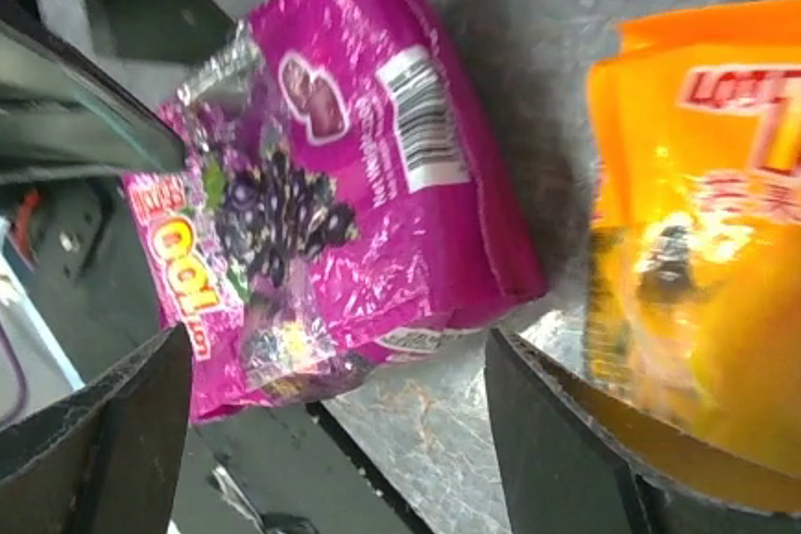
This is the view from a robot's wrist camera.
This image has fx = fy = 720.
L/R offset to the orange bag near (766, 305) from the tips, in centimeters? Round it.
9 cm to the right.

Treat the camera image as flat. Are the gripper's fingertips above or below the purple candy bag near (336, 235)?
Below.

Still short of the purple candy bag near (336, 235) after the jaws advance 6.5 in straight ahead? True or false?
False.

